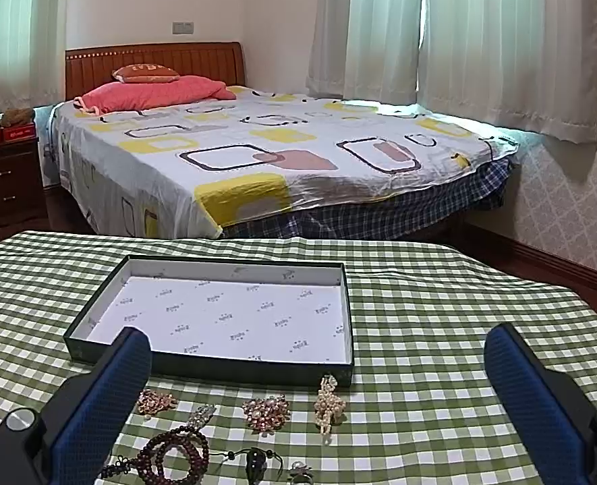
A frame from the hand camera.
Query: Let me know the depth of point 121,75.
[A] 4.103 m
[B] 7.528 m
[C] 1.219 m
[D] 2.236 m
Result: D
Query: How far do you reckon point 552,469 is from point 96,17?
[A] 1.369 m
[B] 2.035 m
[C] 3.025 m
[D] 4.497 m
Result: C
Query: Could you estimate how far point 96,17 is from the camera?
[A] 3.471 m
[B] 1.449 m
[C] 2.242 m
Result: C
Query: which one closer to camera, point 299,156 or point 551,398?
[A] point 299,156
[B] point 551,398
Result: B
